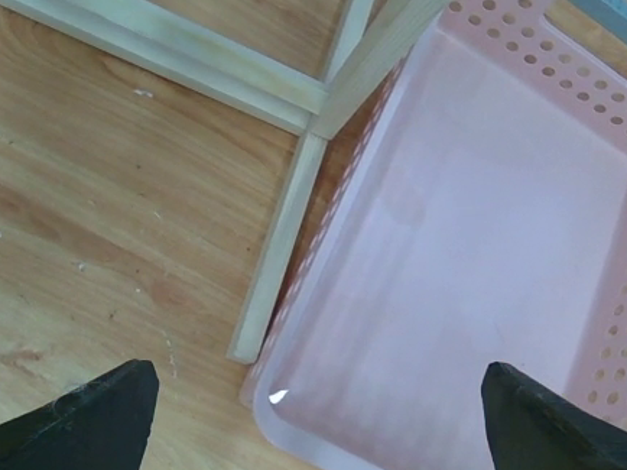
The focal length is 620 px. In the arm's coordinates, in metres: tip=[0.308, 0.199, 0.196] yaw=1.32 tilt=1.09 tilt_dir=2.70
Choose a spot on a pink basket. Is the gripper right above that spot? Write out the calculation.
Pink basket: at (525, 232)
Going straight down, the gripper lands at: (210, 399)
Offset right in the image ~ 0.195 m
Offset up in the image ~ 0.109 m
Image right, in the arm's axes = (cos(yaw), sin(yaw)) = (cos(1.32), sin(1.32)) = (0.248, 0.969)
Image up, in the arm's axes = (-sin(yaw), cos(yaw)) = (-0.969, 0.248)
Move = offset right * image right + offset up * image up = 0.195 * (0.248, 0.969) + 0.109 * (-0.969, 0.248) = (-0.057, 0.216) m
New position = tip + move = (0.308, 0.199) + (-0.057, 0.216) = (0.251, 0.415) m
Distance to move = sqrt((-0.057)**2 + 0.216**2) = 0.223 m
Lined up (within 0.02 m)? 0.223 >= 0.02, so no
